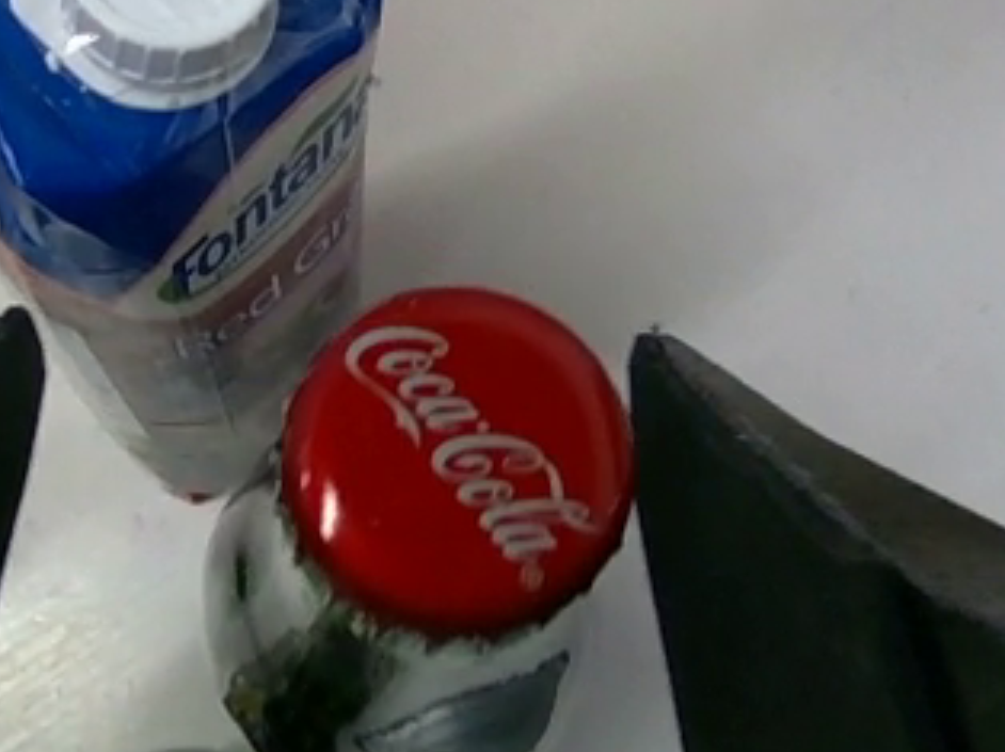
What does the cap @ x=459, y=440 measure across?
26 mm
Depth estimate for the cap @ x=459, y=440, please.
92 mm
